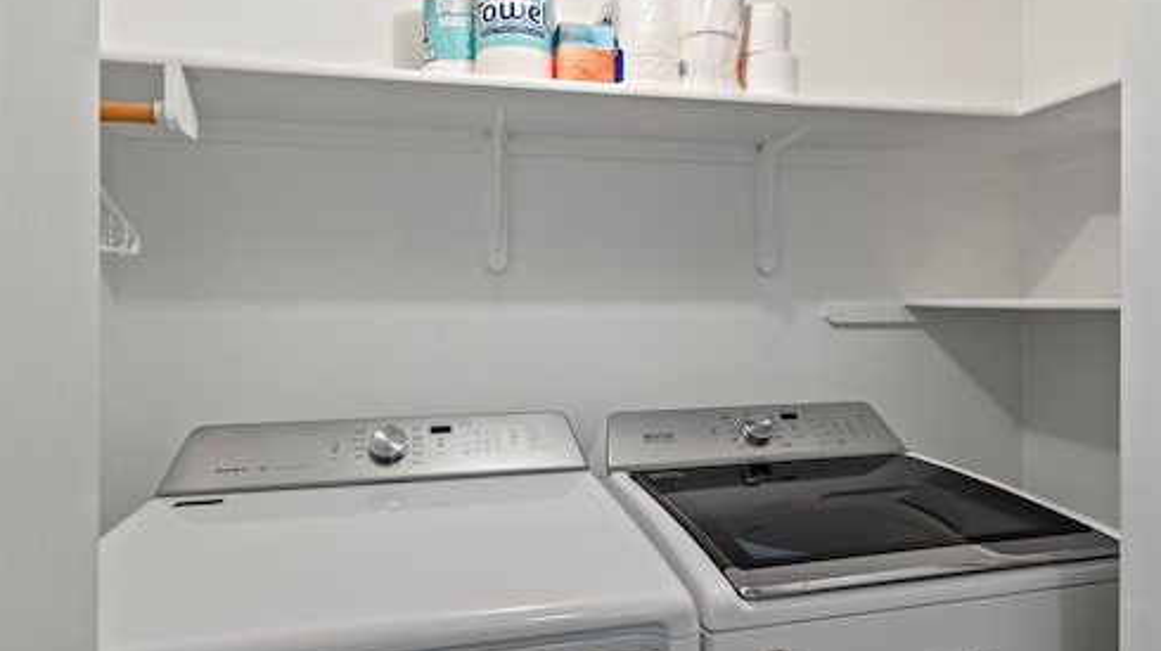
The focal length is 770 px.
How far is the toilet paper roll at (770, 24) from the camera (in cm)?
157.8
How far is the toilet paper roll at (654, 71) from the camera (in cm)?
149.0
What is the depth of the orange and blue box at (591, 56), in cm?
145.1
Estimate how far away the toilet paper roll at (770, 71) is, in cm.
156.5
